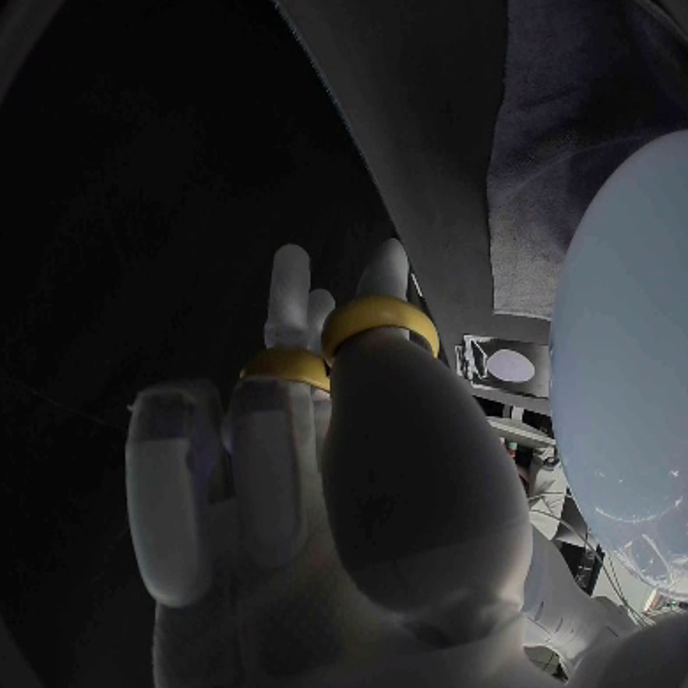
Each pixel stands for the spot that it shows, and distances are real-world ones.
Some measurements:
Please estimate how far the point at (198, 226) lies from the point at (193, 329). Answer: ~14.3 cm
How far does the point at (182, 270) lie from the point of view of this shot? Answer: ~34.3 cm
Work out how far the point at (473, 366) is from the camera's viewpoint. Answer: ~46.1 cm
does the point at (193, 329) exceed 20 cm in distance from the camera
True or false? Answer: true
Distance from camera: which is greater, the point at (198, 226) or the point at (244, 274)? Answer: the point at (244, 274)
